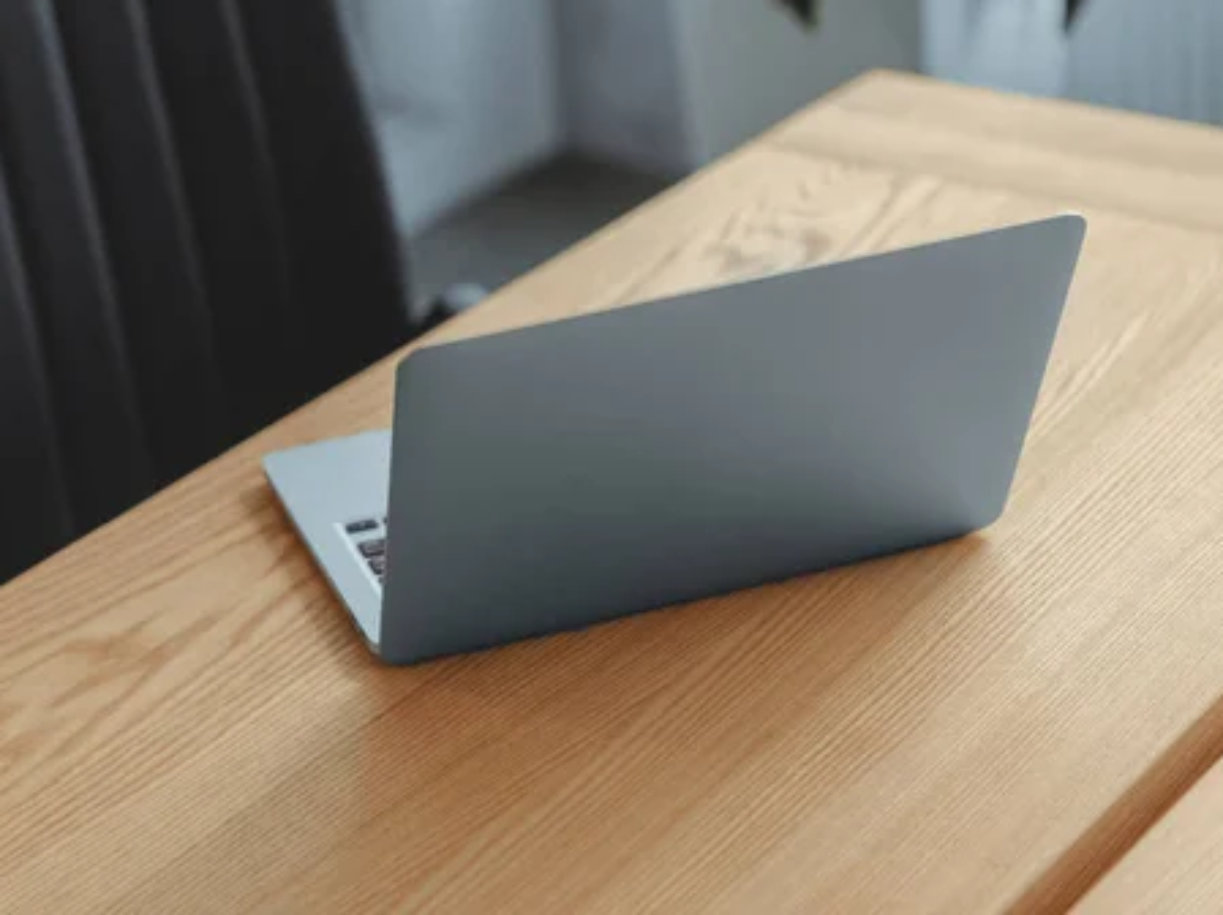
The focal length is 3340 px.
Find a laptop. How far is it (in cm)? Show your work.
Location: (690, 445)
Edges: (314, 551), (1058, 322)
Apparent size = √((1058 - 314)² + (551 - 322)²) = 778 px
Real size ≈ 33.4 cm
Distance from the camera = focal length · real size / apparent size = 3340 · 33.4 / 778 = 143.4 cm
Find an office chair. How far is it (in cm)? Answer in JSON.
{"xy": [31, 241], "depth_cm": 185.0}
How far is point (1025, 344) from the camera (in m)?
1.45
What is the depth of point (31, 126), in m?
1.84
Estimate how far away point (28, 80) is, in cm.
183.9
